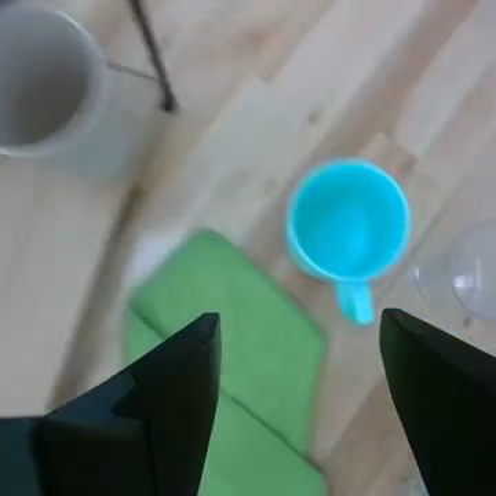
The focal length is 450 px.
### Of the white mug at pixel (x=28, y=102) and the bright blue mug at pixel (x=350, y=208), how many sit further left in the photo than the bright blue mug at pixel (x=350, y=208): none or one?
One

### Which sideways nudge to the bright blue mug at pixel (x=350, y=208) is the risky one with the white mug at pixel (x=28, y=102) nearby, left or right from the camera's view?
Left

